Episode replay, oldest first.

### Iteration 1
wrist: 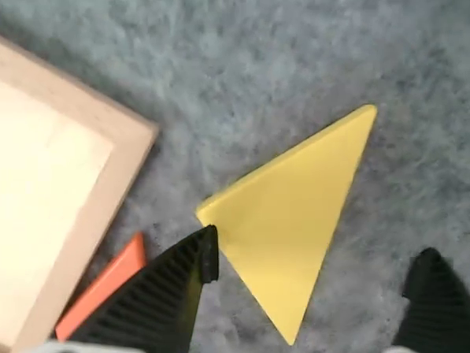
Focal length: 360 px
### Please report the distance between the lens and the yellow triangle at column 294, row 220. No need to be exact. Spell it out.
fourteen centimetres

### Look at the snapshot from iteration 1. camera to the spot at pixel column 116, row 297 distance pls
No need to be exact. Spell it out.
nine centimetres


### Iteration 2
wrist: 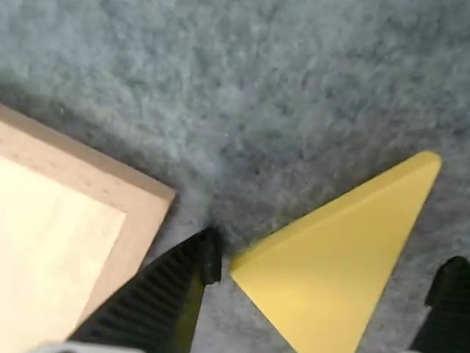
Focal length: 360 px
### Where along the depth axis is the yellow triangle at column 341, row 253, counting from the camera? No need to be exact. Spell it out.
eleven centimetres

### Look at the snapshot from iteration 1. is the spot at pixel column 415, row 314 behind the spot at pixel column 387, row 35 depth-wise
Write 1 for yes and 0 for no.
0

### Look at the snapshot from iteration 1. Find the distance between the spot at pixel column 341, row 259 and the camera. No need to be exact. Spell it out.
fifteen centimetres

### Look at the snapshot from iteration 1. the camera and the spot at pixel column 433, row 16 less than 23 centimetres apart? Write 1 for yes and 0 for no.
1

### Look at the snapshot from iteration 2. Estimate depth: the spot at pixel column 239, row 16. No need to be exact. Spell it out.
nine centimetres

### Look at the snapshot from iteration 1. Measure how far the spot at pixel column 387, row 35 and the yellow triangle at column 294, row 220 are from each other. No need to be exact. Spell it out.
seven centimetres

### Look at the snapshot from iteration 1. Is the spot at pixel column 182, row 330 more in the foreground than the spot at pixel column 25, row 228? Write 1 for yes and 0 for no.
1

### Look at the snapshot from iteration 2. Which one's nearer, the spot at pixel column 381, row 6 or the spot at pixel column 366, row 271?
the spot at pixel column 381, row 6

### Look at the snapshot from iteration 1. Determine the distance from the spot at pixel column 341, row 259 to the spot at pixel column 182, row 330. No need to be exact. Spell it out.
eight centimetres

